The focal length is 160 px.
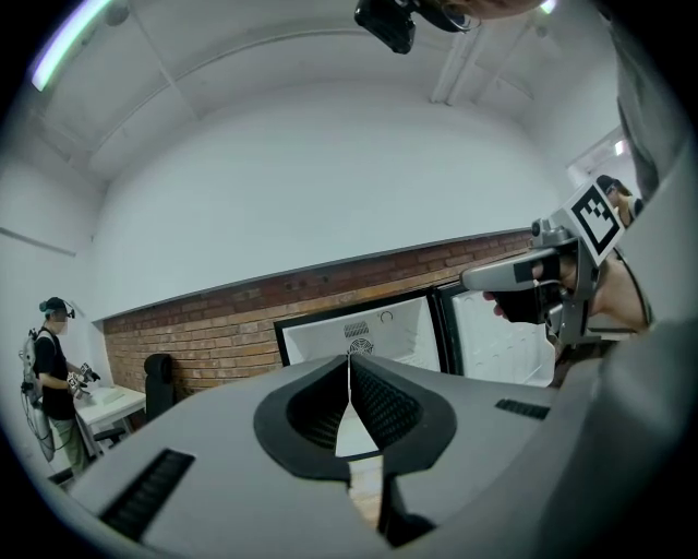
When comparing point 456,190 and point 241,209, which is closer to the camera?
point 241,209

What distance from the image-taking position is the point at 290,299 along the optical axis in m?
0.799

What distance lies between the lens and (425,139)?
0.860 m

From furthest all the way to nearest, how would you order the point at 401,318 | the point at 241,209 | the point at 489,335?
1. the point at 241,209
2. the point at 401,318
3. the point at 489,335

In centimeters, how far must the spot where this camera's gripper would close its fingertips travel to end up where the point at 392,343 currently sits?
53.3

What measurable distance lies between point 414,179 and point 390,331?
803 mm

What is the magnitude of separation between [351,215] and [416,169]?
504mm

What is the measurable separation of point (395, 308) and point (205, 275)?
0.862m

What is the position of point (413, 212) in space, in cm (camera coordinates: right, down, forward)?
(32.6, -33.2, 76.8)

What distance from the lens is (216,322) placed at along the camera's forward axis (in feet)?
2.464

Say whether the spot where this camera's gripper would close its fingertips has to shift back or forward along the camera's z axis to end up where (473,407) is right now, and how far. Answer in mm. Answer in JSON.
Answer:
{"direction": "back", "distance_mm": 70}

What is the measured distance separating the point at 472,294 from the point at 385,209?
569mm

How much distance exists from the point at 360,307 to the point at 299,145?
38.68 inches

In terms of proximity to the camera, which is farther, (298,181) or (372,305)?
(298,181)

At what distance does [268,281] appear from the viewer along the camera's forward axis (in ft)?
2.637

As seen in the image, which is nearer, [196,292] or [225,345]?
[196,292]

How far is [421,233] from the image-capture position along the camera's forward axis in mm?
755

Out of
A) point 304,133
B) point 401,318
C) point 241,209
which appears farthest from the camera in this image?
point 304,133

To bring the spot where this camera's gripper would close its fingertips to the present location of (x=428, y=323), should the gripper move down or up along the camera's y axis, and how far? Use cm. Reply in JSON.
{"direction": "down", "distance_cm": 6.7}

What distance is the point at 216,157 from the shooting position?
750mm

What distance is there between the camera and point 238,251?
26.93 inches

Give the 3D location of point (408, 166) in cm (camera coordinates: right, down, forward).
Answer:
(34.0, -64.1, 80.9)

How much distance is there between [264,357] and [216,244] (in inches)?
24.61

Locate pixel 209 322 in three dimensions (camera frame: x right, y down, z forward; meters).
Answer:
(-0.783, 0.251, 0.748)

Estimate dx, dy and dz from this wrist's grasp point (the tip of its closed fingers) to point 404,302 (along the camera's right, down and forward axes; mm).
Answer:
(130, 9, 290)

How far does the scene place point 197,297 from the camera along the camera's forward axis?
0.759m

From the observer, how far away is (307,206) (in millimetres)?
734
